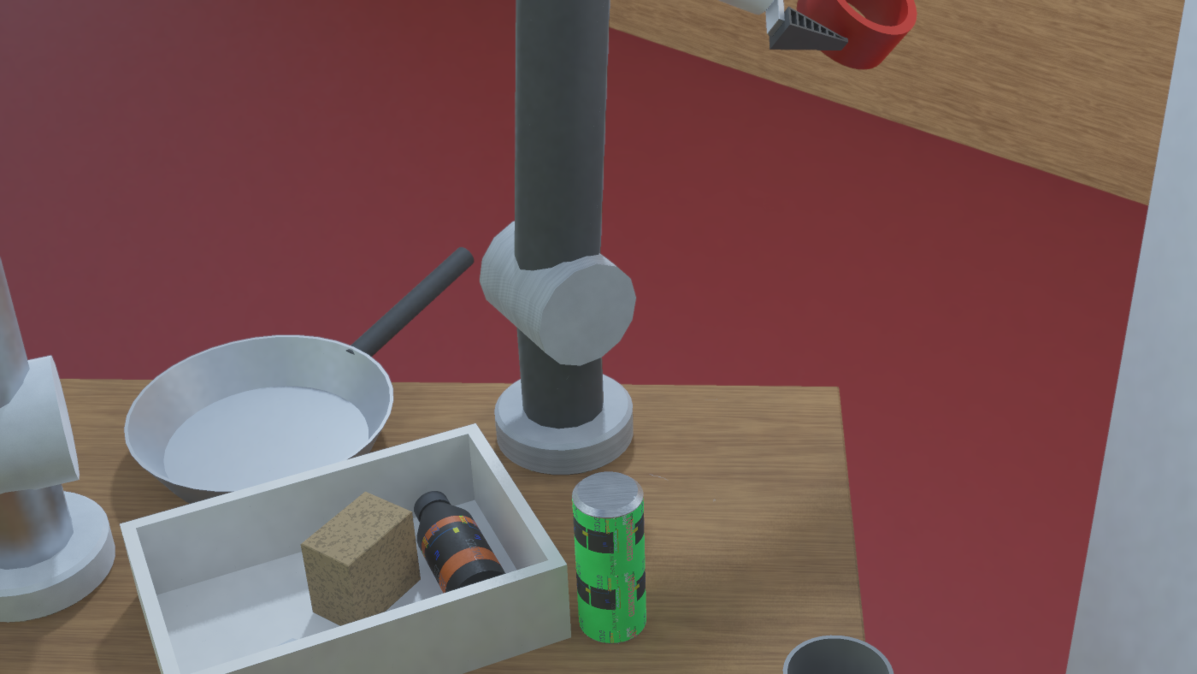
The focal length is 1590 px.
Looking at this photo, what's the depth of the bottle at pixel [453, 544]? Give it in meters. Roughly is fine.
The bottle at pixel [453, 544] sits about 1.3 m away.

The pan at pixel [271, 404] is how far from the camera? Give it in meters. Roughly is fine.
Its depth is about 1.5 m.

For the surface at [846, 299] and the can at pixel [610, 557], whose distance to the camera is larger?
I'd go with the surface at [846, 299].

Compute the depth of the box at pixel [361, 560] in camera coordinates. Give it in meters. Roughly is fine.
1.2 m or so.

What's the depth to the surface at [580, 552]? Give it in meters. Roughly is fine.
Depth: 1.2 m.

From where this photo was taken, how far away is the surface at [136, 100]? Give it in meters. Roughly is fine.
That's 4.2 m.

